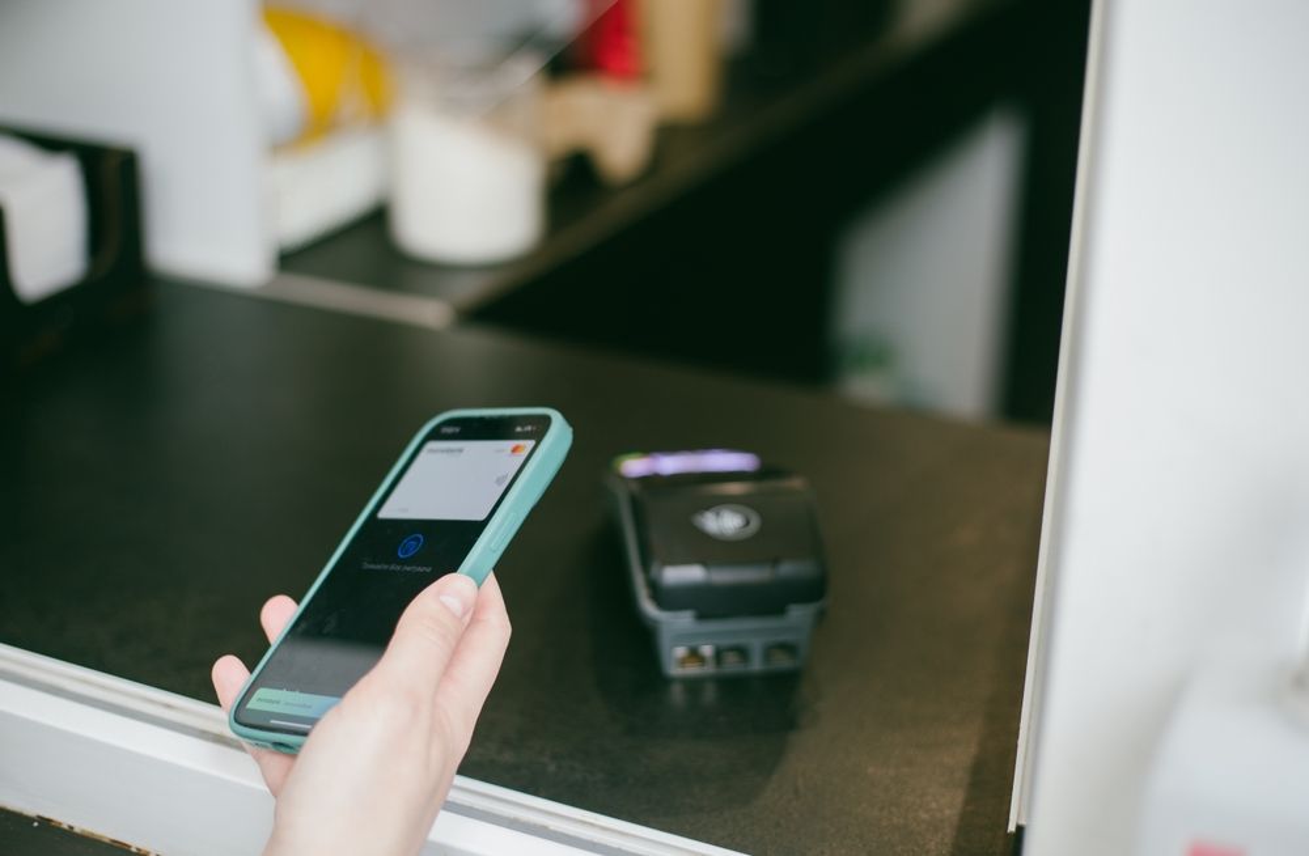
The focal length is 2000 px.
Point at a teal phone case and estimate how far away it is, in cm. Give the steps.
Position in the image: (471, 562)
Endpoints: (231, 727), (563, 418)
Apparent size = √((563 - 231)² + (727 - 418)²) = 454 px
Real size ≈ 14.2 cm
Depth = focal length · real size / apparent size = 2000 · 14.2 / 454 = 62.6 cm
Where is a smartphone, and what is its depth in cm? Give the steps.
Position in the image: (401, 559)
Endpoints: (241, 737), (539, 407)
Apparent size = √((539 - 241)² + (737 - 407)²) = 445 px
Real size ≈ 14.1 cm
Depth = focal length · real size / apparent size = 2000 · 14.1 / 445 = 63.4 cm
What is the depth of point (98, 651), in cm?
67.4
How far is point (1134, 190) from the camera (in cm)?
52.9
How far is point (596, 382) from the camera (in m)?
0.883
